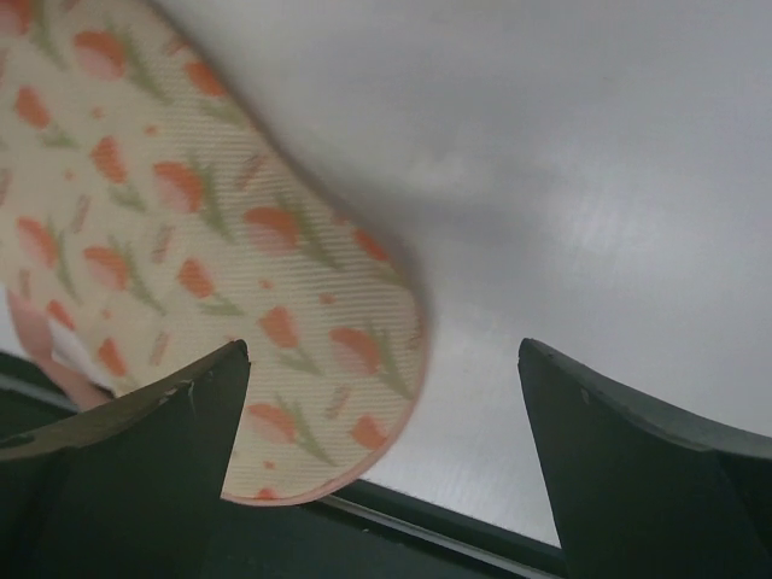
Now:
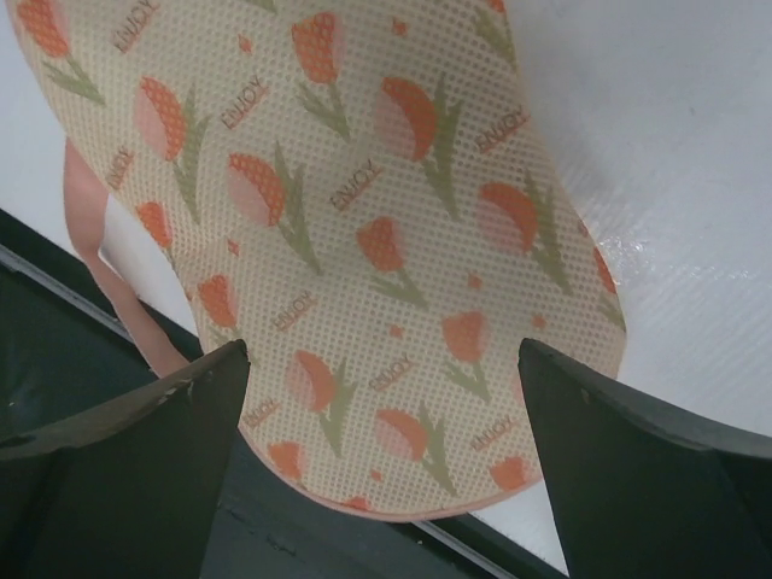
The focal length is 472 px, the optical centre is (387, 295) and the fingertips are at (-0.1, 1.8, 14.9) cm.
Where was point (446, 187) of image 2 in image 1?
[220, 223]
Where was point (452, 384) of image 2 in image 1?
[288, 369]
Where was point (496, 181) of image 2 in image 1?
[254, 207]
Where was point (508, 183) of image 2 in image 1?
[263, 206]
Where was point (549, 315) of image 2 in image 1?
[333, 292]
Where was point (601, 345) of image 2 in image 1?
[390, 303]
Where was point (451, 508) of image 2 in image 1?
[338, 477]
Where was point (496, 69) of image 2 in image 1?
[228, 132]
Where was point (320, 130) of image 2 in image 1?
[129, 215]
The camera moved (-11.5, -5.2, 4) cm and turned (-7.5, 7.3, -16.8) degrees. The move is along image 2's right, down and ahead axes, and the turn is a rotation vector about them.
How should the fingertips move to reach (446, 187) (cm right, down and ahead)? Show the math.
Same point in image 1: (220, 223)
Lens distortion: small
Without the rotation = (220, 223) rotated by (7.5, -7.3, 16.8) degrees = (183, 94)
Shift in x = 183 - 446 = -263 px
Pixels from centre = 183 - 387 = -204 px
Depth = (focal length * move right - pixels from centre * move ahead) / shift = (472 * (-11.5) - (-204) * 4) / (-263) = (-5428 - (-816)) / (-263) = -4612 / (-263) = 17.5 cm
Right of the camera = (x - centre x) * depth / focal length = (446 - 387) * 17.5 / 472 = 2.2 cm
Down from the camera = (y - centre y) * depth / focal length = (187 - 295) * 17.5 / 472 = -4.0 cm
Offset = (right, down, depth) - fingertips = (2.2, -4.0, 17.5) - (-0.1, 1.8, 14.9) = (2.3, -5.8, 2.6) cm
Would closing now pinch that exact spot? no
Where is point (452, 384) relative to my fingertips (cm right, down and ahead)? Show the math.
Same point in image 1: (288, 369)
Lens distortion: small
Without the rotation = (288, 369) rotated by (7.5, -7.3, 16.8) degrees = (216, 267)
Shift in x = 216 - 452 = -236 px
Pixels from centre = 216 - 387 = -171 px
Depth = (focal length * move right - pixels from centre * move ahead) / shift = (472 * (-11.5) - (-171) * 4) / (-236) = (-5428 - (-684)) / (-236) = -4744 / (-236) = 20.1 cm
Right of the camera = (x - centre x) * depth / focal length = (452 - 387) * 20.1 / 472 = 2.8 cm
Down from the camera = (y - centre y) * depth / focal length = (384 - 295) * 20.1 / 472 = 3.8 cm
Offset = (right, down, depth) - fingertips = (2.8, 3.8, 20.1) - (-0.1, 1.8, 14.9) = (2.9, 2.0, 5.2) cm
Would closing now pinch that exact spot? no
